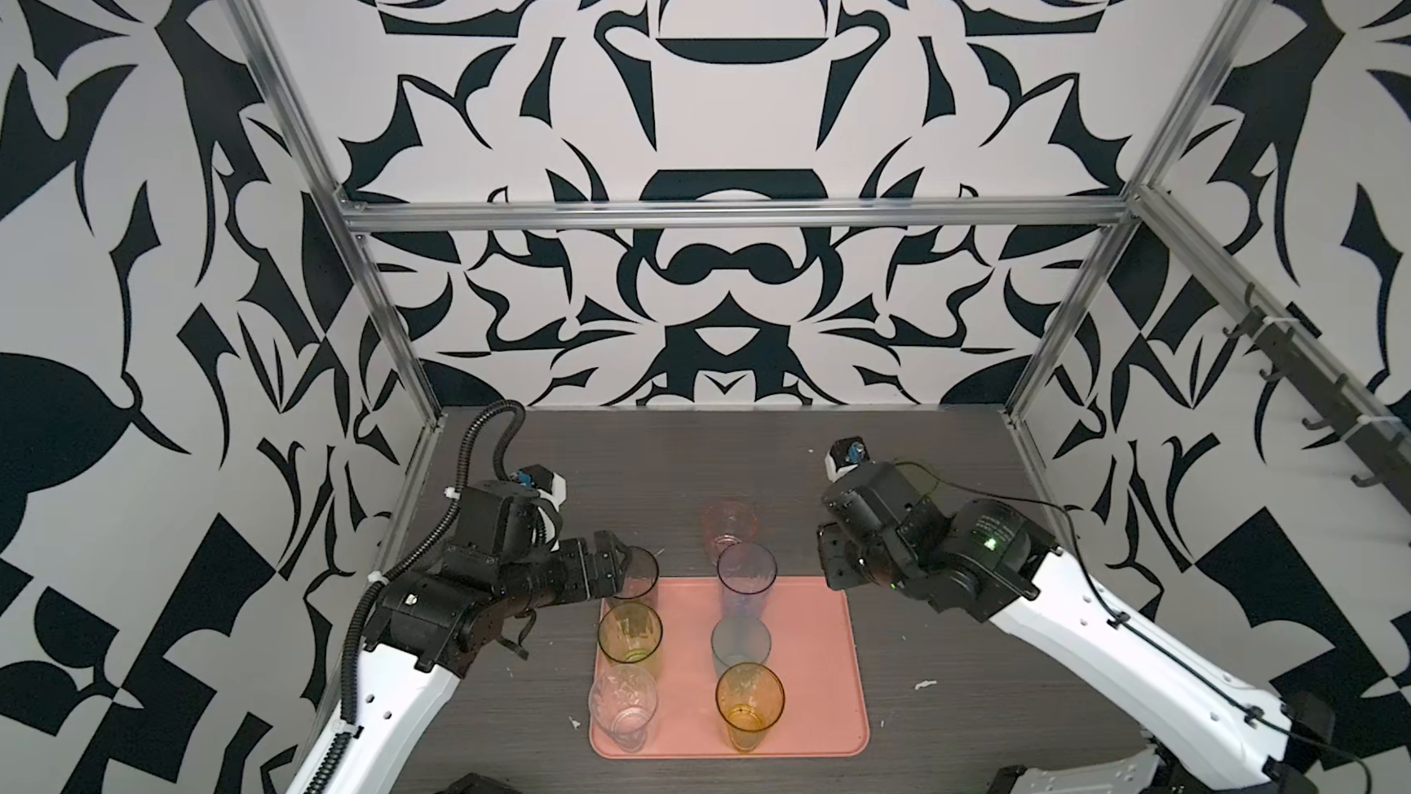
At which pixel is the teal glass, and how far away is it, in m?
(735, 638), 0.850 m
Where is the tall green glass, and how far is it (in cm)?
(629, 632), 87.2 cm
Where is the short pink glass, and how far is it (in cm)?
(727, 529), 103.7 cm
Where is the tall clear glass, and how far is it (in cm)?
(624, 707), 85.0 cm
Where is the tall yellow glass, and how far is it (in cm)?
(745, 706), 85.4 cm
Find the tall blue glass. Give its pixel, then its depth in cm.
(745, 596), 86.2 cm
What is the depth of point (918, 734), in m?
0.849
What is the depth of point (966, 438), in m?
1.228
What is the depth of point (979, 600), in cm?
45.7
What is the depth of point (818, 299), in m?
1.107
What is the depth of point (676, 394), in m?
1.269
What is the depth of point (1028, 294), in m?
1.104
